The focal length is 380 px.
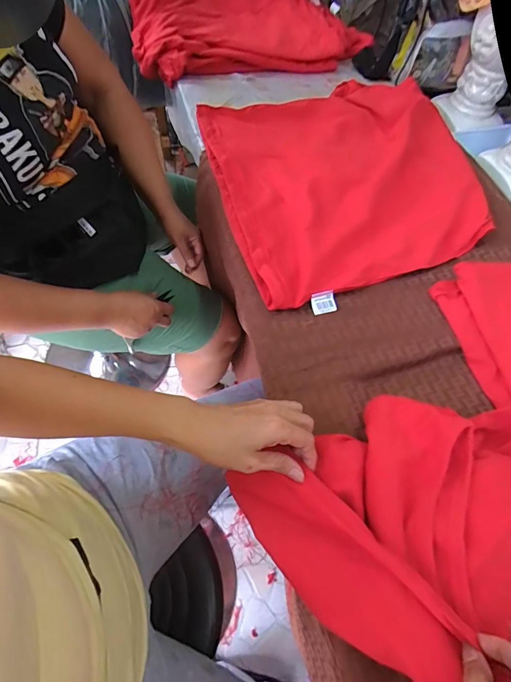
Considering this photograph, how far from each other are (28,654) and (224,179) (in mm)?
627

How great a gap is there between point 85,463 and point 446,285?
0.56 metres

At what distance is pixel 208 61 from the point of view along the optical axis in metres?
0.84

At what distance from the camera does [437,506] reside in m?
0.37

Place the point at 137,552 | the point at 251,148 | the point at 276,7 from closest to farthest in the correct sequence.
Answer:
the point at 137,552 → the point at 251,148 → the point at 276,7

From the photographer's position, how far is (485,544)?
35.0 cm

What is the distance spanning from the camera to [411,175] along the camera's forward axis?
2.167 feet

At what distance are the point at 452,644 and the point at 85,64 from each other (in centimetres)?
83.0

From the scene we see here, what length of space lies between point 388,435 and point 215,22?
104.1cm

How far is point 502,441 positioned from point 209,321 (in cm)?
50.6

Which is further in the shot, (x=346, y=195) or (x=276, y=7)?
(x=276, y=7)

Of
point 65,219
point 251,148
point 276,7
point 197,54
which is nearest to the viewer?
point 65,219

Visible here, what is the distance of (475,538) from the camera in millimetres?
354

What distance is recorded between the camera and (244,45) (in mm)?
882

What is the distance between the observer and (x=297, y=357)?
49.0 centimetres

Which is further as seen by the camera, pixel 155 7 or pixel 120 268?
pixel 155 7

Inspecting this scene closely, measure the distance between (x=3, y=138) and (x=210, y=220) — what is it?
324mm

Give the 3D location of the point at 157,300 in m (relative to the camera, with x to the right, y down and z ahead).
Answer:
(-0.163, -0.067, 0.626)

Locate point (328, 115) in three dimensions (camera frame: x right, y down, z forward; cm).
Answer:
(14.7, -45.3, 75.6)

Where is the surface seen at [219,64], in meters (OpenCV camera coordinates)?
(-0.080, -0.624, 0.849)

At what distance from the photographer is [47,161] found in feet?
1.64

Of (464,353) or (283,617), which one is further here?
(283,617)

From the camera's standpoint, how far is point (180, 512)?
0.52m
